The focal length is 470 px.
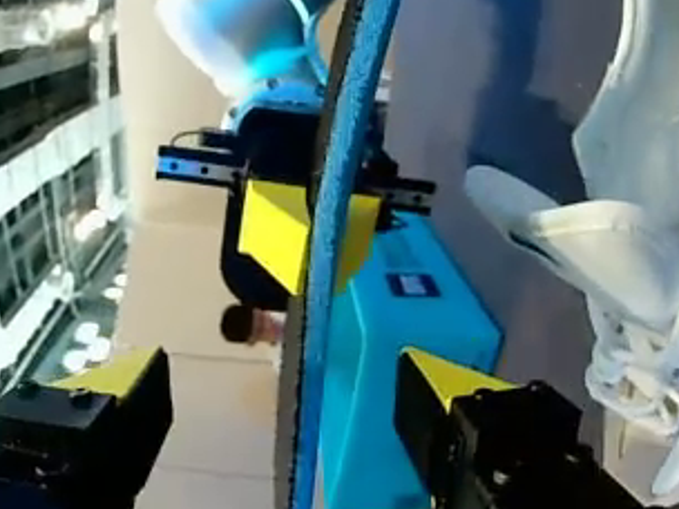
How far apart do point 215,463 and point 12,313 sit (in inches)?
201.01

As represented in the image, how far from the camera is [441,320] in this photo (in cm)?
46.9

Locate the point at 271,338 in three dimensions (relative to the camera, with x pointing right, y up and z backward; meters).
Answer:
(-0.313, -0.401, -2.202)

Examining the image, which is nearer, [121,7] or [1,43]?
[121,7]

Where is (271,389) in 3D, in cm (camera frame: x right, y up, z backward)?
(-33.9, -71.5, -239.5)

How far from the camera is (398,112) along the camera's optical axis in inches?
35.16

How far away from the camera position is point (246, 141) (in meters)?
0.220

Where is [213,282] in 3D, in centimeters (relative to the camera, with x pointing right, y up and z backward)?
(-72.9, -17.4, -269.3)

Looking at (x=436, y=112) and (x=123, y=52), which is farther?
(x=123, y=52)

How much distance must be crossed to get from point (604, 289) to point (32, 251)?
23.063 feet

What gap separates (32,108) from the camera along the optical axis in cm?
532.9

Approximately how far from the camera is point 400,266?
1.881ft

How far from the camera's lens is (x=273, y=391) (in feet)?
7.835

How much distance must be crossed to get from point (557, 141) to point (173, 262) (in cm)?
262.1

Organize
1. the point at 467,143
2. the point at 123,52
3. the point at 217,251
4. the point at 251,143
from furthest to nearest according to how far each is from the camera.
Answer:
the point at 217,251
the point at 123,52
the point at 467,143
the point at 251,143

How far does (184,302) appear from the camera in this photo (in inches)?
102.84

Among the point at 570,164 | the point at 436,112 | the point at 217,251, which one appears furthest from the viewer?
the point at 217,251

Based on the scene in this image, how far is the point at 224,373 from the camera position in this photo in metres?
2.422

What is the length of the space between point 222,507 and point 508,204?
2.009 metres

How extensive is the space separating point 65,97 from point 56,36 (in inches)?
38.69

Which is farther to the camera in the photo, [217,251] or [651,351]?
[217,251]

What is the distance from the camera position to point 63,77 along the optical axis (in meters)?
5.774

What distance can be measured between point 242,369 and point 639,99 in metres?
2.491
